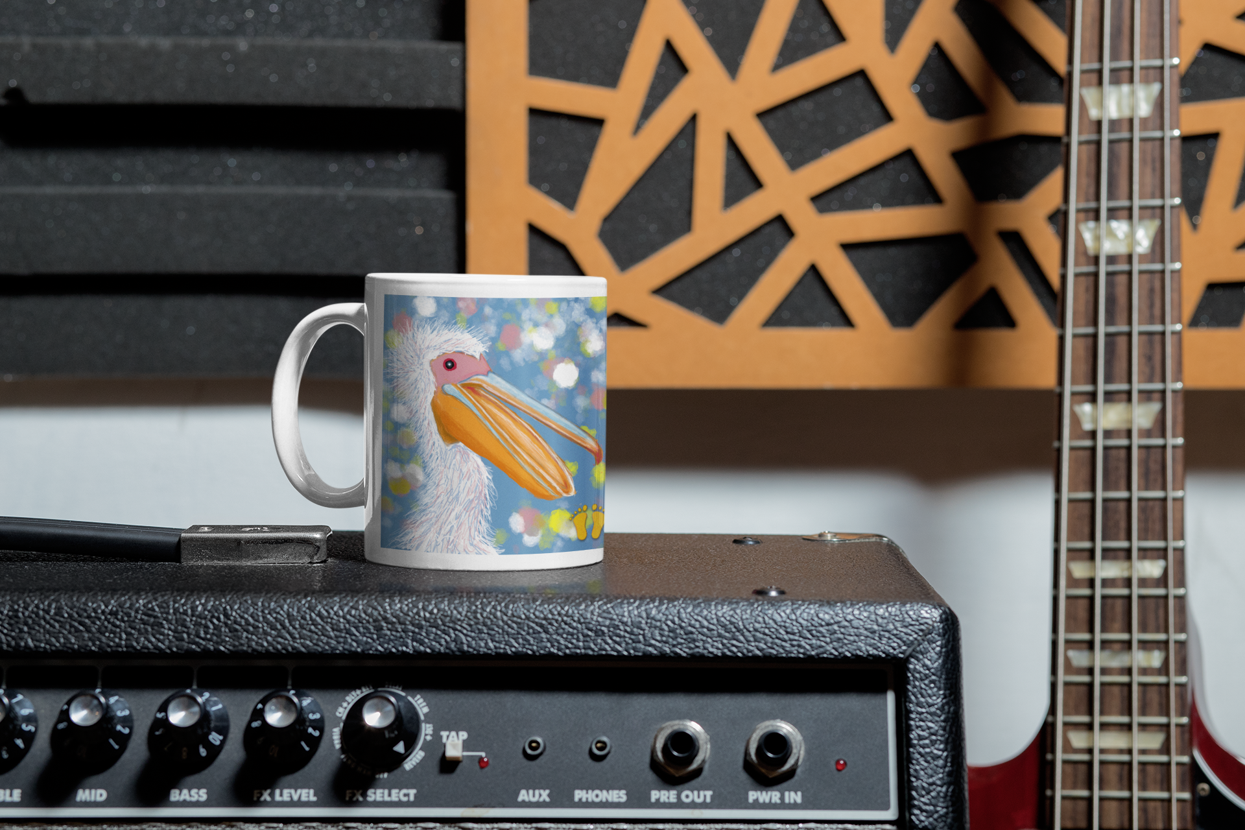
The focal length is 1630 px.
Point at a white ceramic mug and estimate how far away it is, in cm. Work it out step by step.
Location: (469, 418)
Opposite edges: (325, 307), (602, 537)
Size in pixels = √((602 - 325)² + (537 - 307)²) = 360 px
Physical size ≈ 12.0 cm
Depth = focal length · physical size / size in pixels = 1630 · 12.0 / 360 = 54.3 cm
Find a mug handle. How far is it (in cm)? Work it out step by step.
Location: (290, 404)
Opposite edges: (308, 497), (315, 310)
Size in pixels = √((315 - 308)² + (497 - 310)²) = 187 px
Physical size ≈ 6.6 cm
Depth = focal length · physical size / size in pixels = 1630 · 6.6 / 187 = 57.5 cm
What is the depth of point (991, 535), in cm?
81.1
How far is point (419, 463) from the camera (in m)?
0.543
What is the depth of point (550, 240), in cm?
77.8
